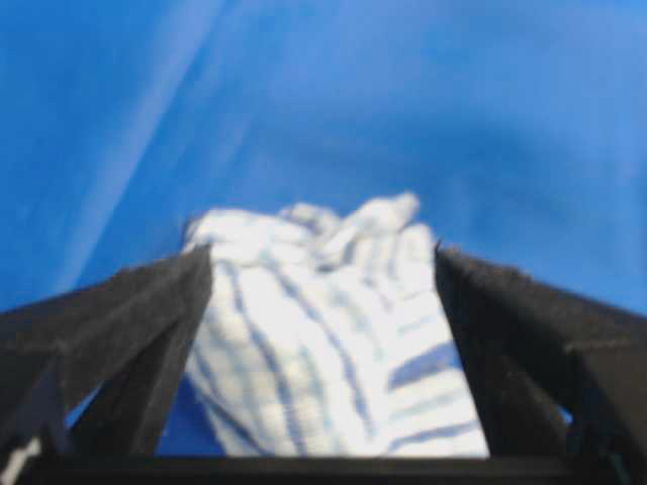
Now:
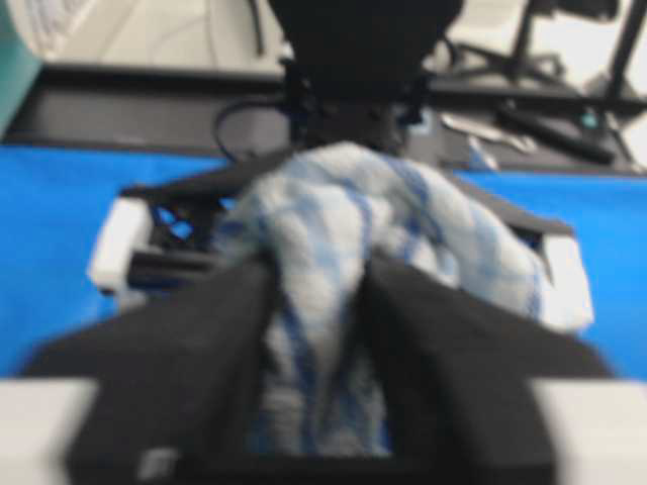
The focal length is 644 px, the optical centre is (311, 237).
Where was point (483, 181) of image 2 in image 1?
out of view
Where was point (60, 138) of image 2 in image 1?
out of view
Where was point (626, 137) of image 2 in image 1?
out of view
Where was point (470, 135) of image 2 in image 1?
out of view
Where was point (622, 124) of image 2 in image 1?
out of view
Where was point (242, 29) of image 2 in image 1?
out of view
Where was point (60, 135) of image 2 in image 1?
out of view
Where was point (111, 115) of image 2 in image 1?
out of view
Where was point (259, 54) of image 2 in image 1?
out of view
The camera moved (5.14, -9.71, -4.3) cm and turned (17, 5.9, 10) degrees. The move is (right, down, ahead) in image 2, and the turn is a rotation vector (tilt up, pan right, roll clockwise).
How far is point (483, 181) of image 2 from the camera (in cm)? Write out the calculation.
Match in image 1: out of view, so can't triangulate
Depth ≈ 66.2 cm
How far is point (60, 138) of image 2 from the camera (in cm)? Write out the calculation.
Match in image 1: out of view, so can't triangulate
Depth ≈ 70.4 cm
